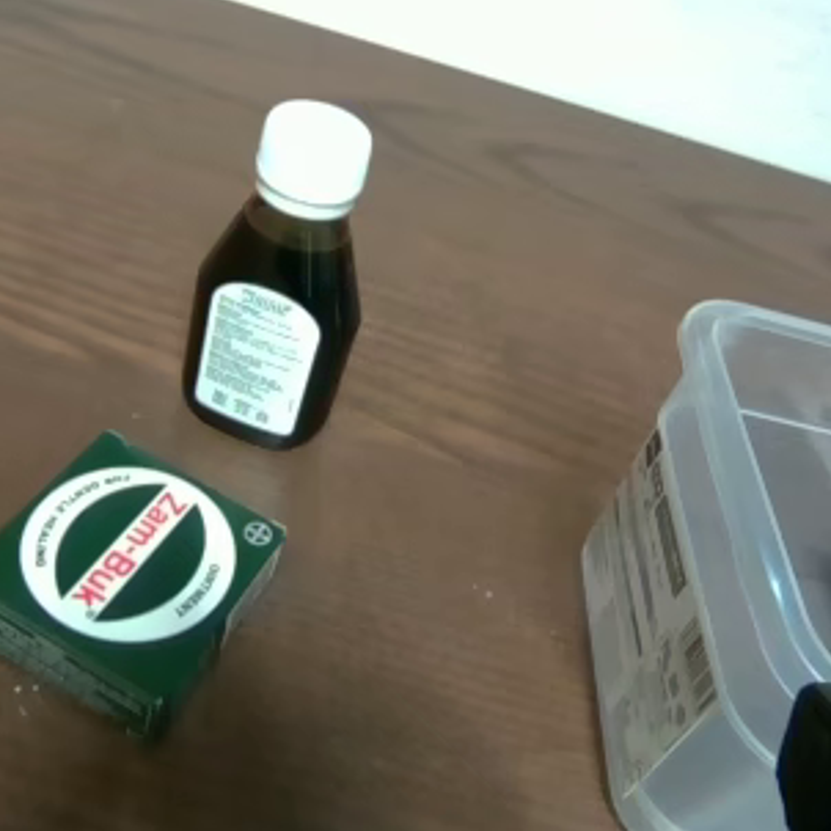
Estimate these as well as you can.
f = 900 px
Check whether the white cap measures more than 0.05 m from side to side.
No.

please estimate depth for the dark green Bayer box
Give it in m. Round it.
Approx. 0.23 m.

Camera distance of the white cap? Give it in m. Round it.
Approx. 0.24 m.

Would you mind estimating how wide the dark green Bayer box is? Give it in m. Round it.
Approx. 0.06 m.

